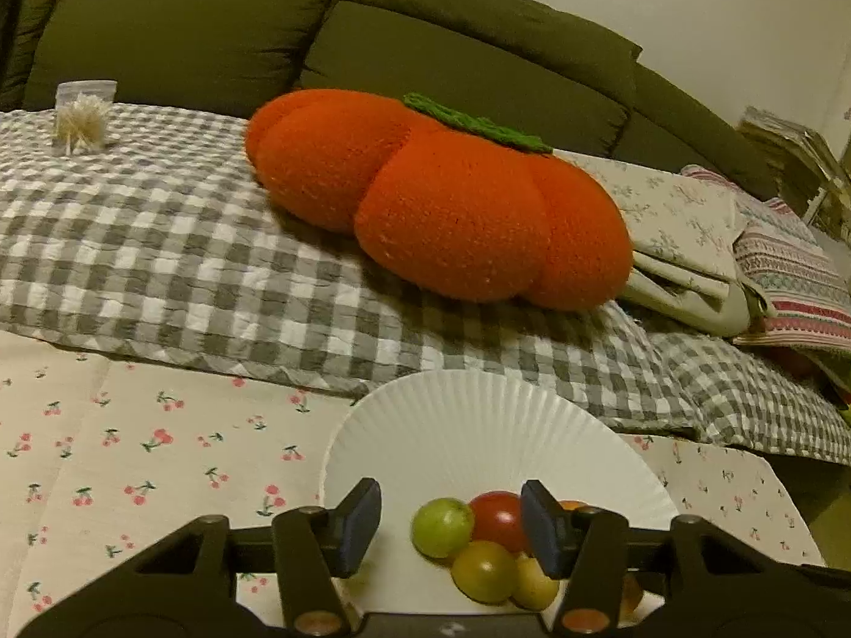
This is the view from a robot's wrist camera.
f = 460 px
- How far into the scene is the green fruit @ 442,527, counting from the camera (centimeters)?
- Approximately 20.0 cm.
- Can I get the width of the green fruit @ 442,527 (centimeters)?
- Roughly 3.1 cm.
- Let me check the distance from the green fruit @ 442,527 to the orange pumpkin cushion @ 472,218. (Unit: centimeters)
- 17.8 cm or so.
